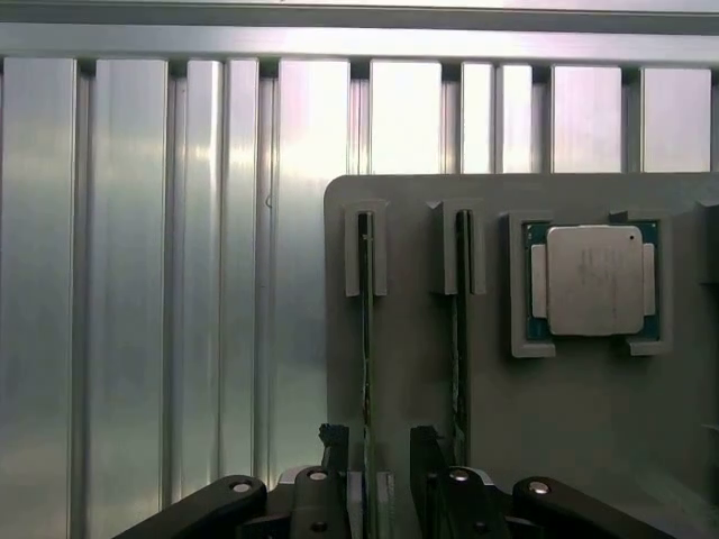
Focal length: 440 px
Depth reading at pixel 43,334? Roughly is fine.
Answer:
0.19 m
Work out how far the grey holder plate at 427,381 is from the camera's viewpoint. Roughly is fine.
Answer:
0.18 m
What depth does the camera see the silver processor at 593,281 at? Roughly is fine.
Answer:
0.17 m
I'd like the distance from the camera to pixel 412,72. Roughly is fine.
Answer:
0.19 m
Is pixel 491,449 nearer the camera than pixel 211,493 is?
Answer:
no
Let me know the depth of pixel 718,339. Roughly is fine.
Answer:
0.18 m
